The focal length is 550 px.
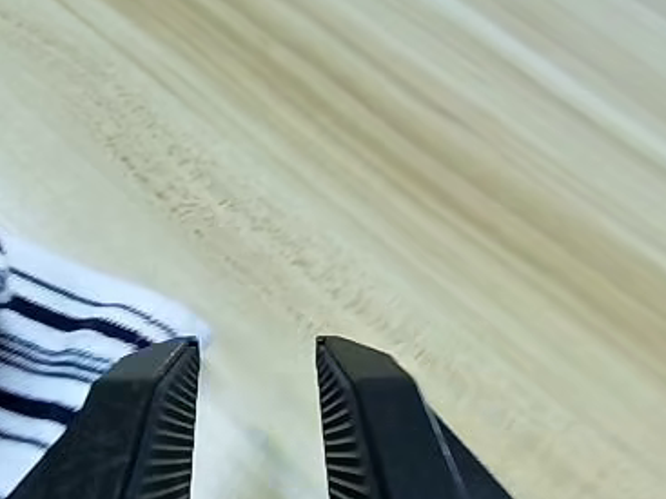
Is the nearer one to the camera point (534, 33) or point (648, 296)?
point (648, 296)

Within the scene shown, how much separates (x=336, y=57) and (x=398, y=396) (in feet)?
0.504

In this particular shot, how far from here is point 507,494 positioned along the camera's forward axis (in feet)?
0.199

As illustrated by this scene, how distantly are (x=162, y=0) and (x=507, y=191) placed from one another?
12.6 cm

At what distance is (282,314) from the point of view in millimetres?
125

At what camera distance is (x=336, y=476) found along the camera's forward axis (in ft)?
0.268

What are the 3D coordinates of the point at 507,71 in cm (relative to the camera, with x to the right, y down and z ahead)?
(6.7, -6.9, 23.7)

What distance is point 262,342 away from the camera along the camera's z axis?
11.8 centimetres

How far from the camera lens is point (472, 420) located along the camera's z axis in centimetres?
12.6

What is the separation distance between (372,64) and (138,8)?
80 millimetres

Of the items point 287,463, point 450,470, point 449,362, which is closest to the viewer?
point 450,470

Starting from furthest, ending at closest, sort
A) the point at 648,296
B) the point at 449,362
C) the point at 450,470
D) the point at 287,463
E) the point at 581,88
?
1. the point at 581,88
2. the point at 648,296
3. the point at 449,362
4. the point at 287,463
5. the point at 450,470

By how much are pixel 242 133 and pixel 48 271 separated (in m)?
0.071

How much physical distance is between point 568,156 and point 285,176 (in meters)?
0.112

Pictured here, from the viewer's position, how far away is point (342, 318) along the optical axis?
130 mm

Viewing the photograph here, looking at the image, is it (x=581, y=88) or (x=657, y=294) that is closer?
(x=657, y=294)

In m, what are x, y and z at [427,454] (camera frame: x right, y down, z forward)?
(0.011, 0.024, 0.063)

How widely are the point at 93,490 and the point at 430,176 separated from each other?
0.469 ft

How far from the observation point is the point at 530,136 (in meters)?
0.212

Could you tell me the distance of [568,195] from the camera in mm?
197

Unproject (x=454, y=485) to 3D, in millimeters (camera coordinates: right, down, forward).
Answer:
(14, 26, 60)

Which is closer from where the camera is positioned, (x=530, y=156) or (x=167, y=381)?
(x=167, y=381)

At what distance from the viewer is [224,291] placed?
0.403 feet
